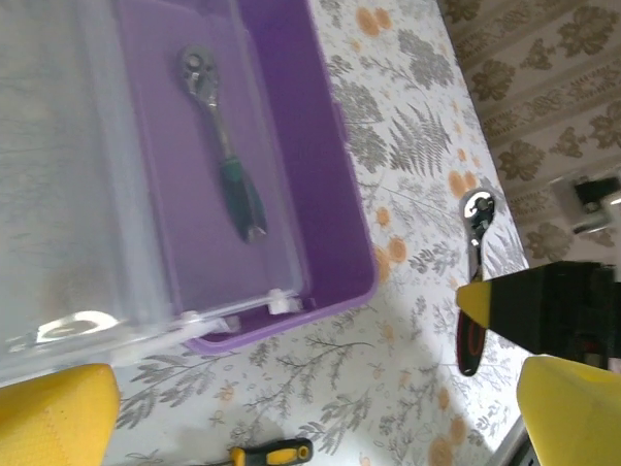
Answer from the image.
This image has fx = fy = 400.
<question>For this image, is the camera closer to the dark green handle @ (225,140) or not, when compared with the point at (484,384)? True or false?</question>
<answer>true</answer>
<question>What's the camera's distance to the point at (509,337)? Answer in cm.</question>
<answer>approx. 27.4 cm</answer>
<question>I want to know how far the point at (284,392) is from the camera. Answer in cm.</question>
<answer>approx. 30.2 cm</answer>
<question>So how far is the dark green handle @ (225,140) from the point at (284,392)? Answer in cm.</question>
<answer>approx. 20.0 cm</answer>
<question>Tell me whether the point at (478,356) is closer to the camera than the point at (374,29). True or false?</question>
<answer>true</answer>
